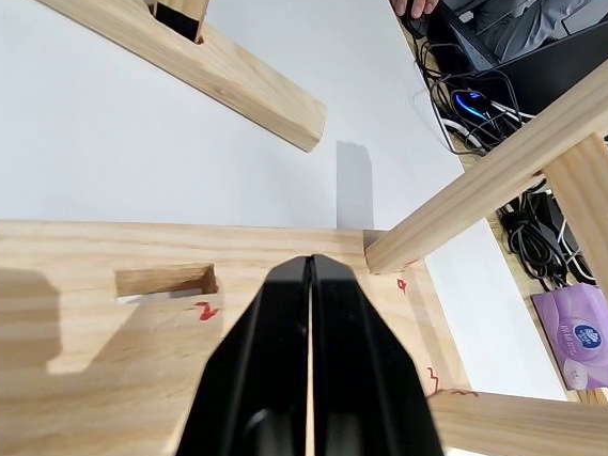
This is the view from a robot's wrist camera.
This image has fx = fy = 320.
The real-world distance between the spot at (339, 62) and the spot at (599, 130) is approximately 25.5 centimeters.
The real-world distance between the spot at (512, 151) and the spot at (224, 278) is approximately 14.2 centimeters.
The real-world distance between the spot at (124, 143) and the spot at (248, 251) is approximately 8.4 centimeters.
In terms of distance to the camera, between the spot at (339, 62) and the spot at (124, 143) the larger belongs to the spot at (339, 62).
